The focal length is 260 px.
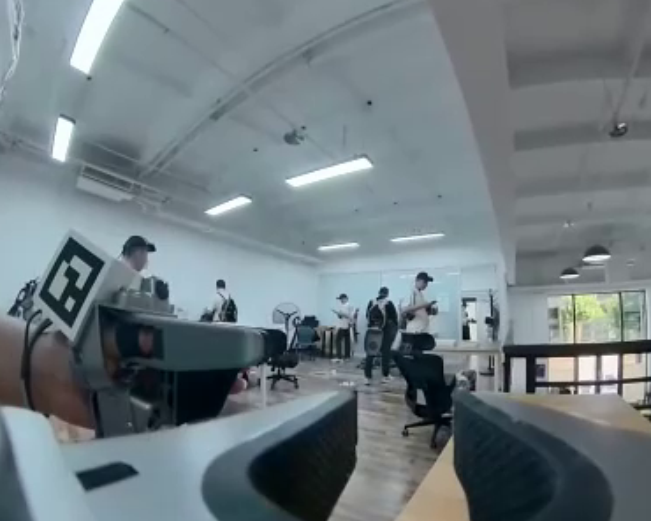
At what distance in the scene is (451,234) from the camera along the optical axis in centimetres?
561.1

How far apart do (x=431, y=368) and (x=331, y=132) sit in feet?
10.64

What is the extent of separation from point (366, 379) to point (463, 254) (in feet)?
11.23

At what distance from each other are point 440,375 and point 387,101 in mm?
2998

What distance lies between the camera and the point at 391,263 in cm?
618.0

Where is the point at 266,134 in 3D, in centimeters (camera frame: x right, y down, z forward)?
(-90.6, -179.0, 375.9)

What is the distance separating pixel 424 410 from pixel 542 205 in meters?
4.90

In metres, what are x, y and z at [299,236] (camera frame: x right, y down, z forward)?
(-0.665, -0.610, 7.032)

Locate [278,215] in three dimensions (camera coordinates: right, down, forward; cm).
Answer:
(-117.7, -111.0, 679.8)

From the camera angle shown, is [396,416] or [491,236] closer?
[396,416]

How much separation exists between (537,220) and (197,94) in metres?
6.59

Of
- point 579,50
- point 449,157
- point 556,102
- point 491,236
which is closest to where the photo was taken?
point 579,50

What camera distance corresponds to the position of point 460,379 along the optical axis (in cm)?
204.2

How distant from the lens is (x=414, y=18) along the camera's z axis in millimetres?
1556

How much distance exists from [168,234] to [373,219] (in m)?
4.57

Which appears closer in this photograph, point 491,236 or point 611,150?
point 611,150

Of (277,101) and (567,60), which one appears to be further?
(277,101)

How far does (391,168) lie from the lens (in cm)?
427.5

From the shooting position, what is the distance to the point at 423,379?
1993 mm

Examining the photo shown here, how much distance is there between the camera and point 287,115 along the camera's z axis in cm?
330.5

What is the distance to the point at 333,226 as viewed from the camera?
6966 mm

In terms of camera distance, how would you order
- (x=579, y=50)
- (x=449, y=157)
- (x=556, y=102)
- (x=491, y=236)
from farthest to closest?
(x=491, y=236)
(x=449, y=157)
(x=556, y=102)
(x=579, y=50)

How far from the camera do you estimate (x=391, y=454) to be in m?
1.92
